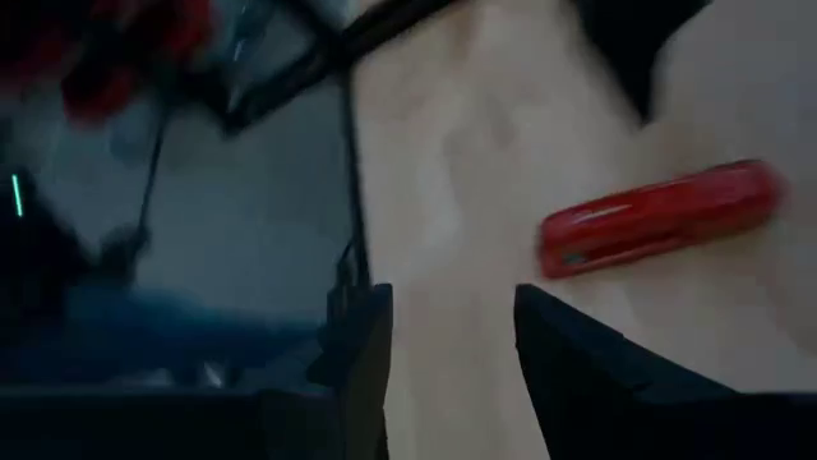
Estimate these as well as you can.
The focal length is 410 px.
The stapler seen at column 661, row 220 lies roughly 270 mm from the fingertips.
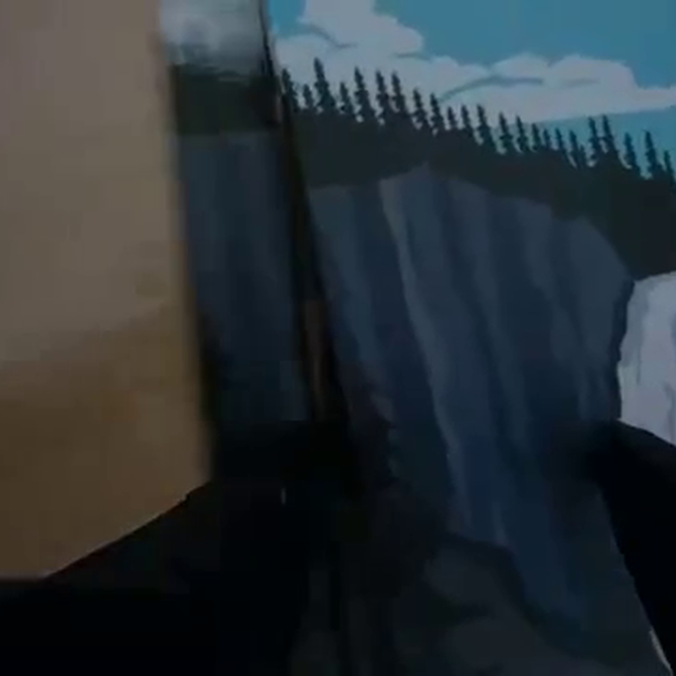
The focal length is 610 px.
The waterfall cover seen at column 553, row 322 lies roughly 30 mm from the fingertips.
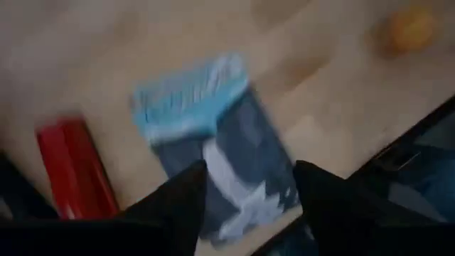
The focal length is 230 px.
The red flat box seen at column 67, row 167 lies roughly 253 mm from the fingertips.
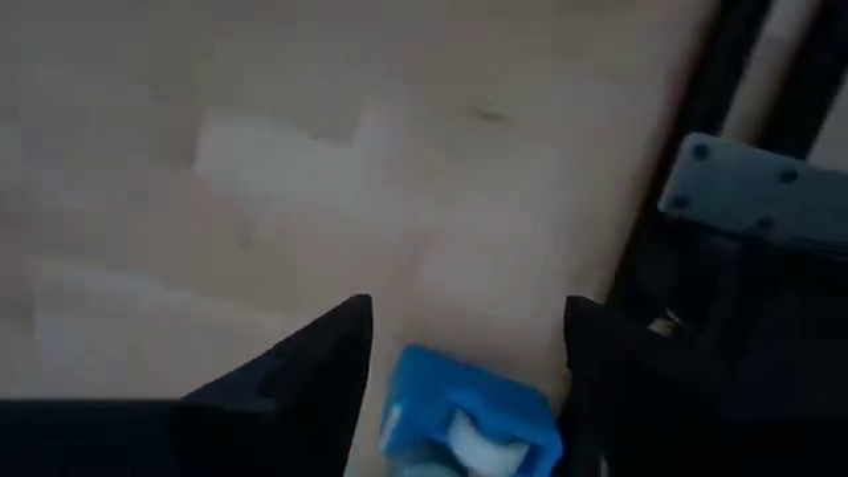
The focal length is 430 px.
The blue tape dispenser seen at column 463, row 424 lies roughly 186 mm from the fingertips.
